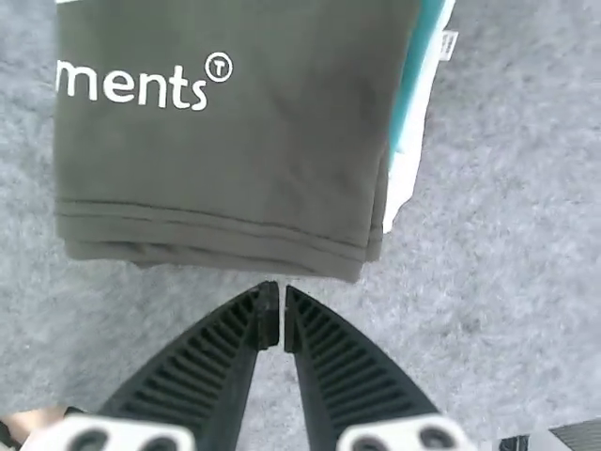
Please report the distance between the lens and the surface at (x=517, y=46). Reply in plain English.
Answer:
Somewhere near 25.2cm.
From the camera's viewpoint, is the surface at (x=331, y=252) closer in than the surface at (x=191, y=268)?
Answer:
Yes.
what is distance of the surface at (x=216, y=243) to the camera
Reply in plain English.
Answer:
Roughly 20.2cm from the viewpoint.
